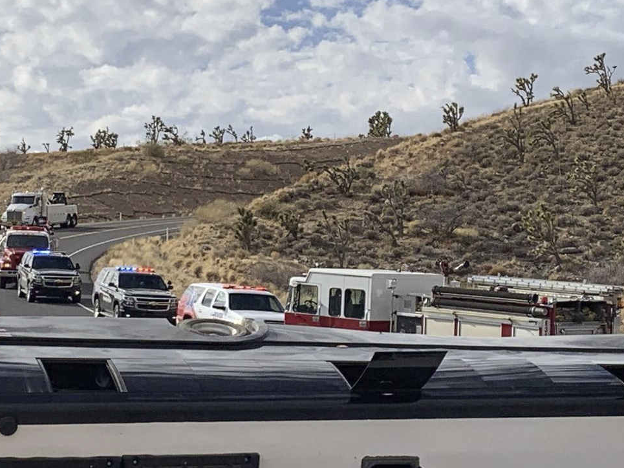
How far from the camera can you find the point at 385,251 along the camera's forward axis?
5026 cm

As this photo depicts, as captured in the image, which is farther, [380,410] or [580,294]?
[580,294]

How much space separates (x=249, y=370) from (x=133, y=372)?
2.92ft

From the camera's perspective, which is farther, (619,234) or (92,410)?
(619,234)

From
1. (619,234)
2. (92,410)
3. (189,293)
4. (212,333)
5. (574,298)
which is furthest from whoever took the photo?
(619,234)

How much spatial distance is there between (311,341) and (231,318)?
16.3 m

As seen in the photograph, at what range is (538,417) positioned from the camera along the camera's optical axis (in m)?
8.42

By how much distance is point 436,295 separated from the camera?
21787 mm

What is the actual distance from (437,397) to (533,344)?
2.03 meters

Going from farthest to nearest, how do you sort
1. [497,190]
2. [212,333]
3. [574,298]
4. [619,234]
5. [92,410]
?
[497,190], [619,234], [574,298], [212,333], [92,410]

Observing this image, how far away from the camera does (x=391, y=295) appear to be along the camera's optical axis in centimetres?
2377

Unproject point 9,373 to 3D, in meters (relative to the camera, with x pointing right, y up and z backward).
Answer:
(-2.18, -1.01, -7.74)

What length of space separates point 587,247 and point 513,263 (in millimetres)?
4116

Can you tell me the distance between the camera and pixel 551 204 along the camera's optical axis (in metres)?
55.8

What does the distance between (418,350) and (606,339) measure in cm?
236

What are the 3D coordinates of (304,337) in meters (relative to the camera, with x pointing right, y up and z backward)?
(-0.07, -0.97, -9.80)

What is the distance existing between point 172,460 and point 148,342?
142 cm

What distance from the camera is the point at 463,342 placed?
10.1m

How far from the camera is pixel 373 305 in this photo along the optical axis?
2362cm

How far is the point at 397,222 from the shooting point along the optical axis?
179 ft

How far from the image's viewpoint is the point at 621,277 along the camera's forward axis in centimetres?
4224

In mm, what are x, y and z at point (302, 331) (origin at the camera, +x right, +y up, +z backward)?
(-92, -928, -10014)

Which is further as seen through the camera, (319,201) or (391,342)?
(319,201)
